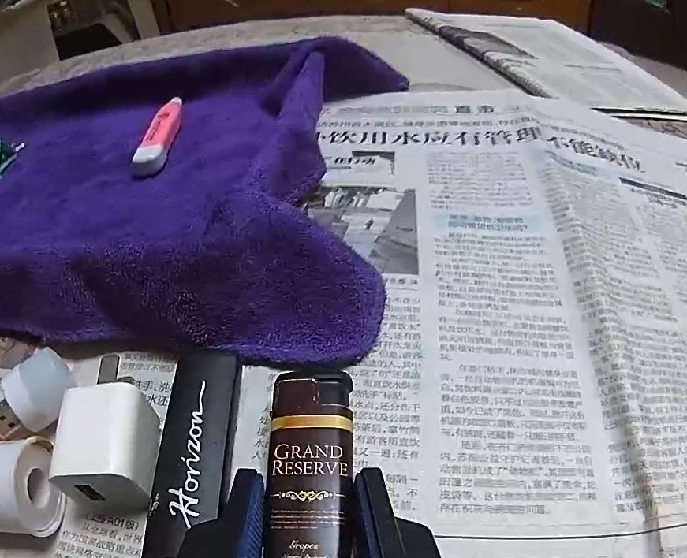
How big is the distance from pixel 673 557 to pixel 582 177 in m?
0.183

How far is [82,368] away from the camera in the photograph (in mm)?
156

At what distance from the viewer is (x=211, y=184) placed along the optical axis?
0.738 feet

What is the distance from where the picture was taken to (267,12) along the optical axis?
180.4cm

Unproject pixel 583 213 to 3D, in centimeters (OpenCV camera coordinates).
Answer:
(11.0, -3.4, 20.4)

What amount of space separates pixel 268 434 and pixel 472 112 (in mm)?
226

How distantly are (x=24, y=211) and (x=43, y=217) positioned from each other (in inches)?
0.88

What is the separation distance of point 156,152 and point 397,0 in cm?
189.5

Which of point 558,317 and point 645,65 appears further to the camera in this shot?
point 645,65

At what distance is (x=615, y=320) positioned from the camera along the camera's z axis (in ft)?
0.528

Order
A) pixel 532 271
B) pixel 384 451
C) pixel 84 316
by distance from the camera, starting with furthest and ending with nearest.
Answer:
1. pixel 532 271
2. pixel 84 316
3. pixel 384 451

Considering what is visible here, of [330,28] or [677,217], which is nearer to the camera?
[677,217]

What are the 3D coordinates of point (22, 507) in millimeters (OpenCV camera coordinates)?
(-86, 58, 98)

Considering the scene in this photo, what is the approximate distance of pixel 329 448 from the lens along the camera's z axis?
11.6cm

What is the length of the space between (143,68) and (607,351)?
32.3 cm

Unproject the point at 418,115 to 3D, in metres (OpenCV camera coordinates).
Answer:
(0.045, -0.099, 0.278)

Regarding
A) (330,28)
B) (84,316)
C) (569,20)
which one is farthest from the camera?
(569,20)

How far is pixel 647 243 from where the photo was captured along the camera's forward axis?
194 mm

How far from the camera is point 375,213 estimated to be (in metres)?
0.209

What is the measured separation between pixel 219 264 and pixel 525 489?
11.1 cm

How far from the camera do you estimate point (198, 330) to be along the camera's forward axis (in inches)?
5.89

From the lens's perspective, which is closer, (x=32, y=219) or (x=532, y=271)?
(x=532, y=271)

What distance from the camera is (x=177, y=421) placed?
128 mm
